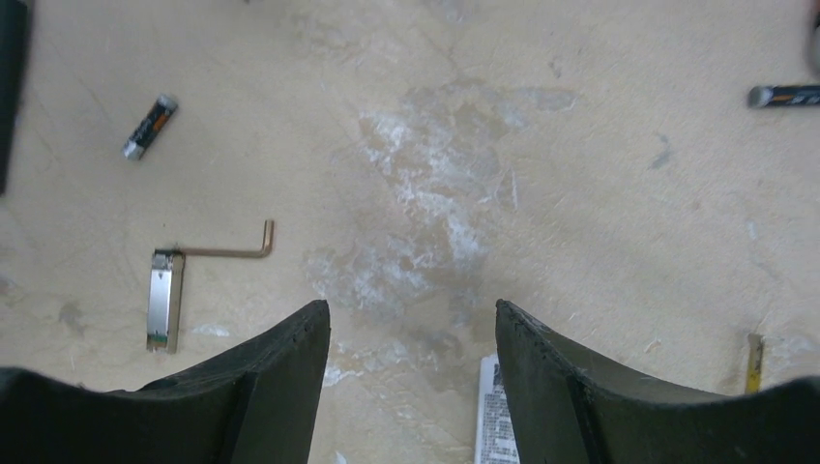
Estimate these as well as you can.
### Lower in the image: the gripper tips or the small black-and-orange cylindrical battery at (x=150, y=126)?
the gripper tips

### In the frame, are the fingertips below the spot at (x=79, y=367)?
nope

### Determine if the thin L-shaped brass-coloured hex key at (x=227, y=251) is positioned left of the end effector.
yep

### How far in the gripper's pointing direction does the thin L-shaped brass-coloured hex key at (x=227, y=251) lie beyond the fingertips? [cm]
7.5 centimetres

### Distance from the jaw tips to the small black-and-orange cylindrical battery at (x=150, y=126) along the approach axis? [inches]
5.3 inches

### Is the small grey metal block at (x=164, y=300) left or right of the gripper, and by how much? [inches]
5.5 inches left

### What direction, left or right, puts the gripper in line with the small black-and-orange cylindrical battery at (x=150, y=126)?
left

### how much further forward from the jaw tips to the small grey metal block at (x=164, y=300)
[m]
0.052 metres

